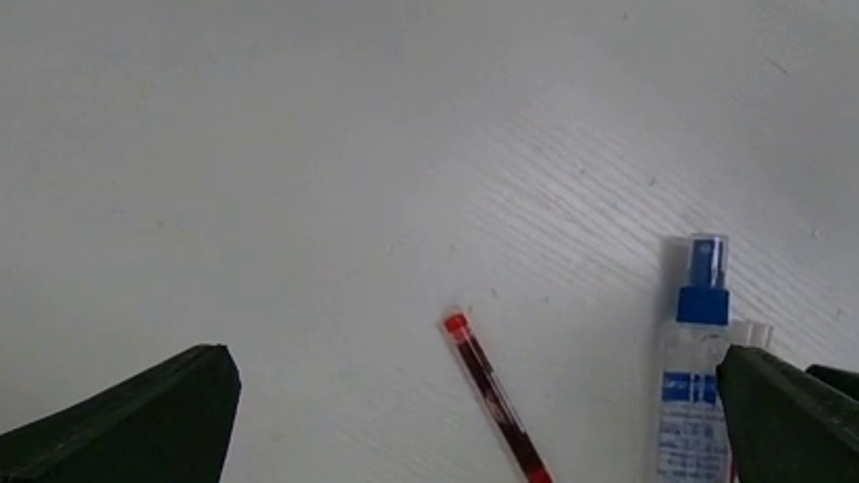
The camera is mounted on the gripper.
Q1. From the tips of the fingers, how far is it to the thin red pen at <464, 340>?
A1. 0.197m.

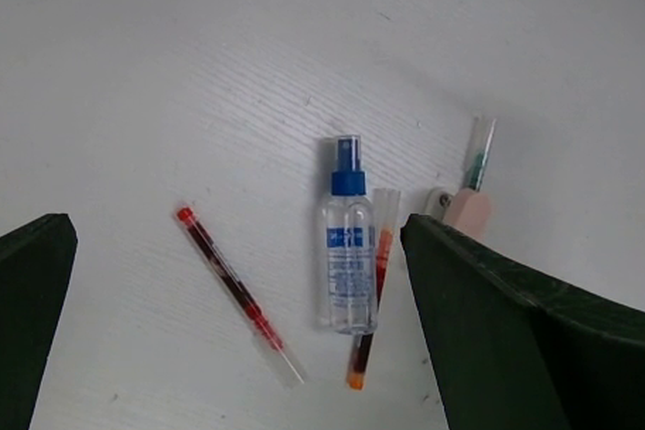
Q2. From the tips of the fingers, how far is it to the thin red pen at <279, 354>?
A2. 0.248m.

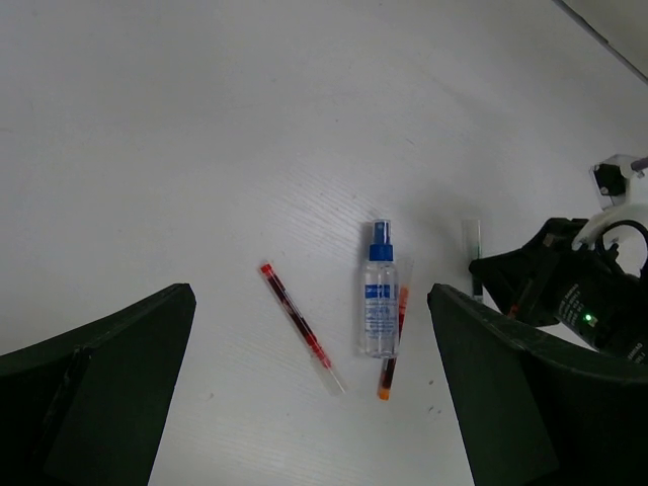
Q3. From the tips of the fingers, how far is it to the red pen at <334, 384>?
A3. 0.254m.

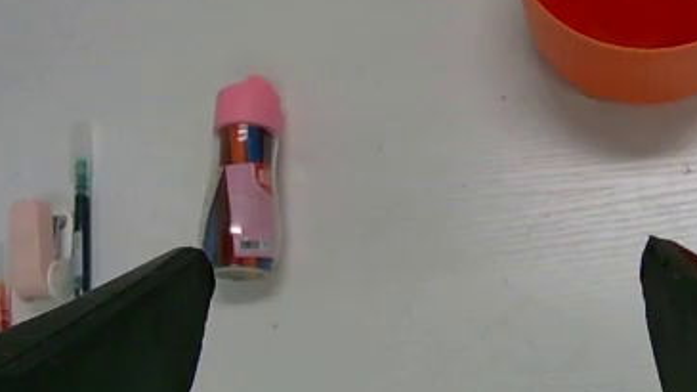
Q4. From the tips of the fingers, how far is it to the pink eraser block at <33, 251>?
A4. 0.421m.

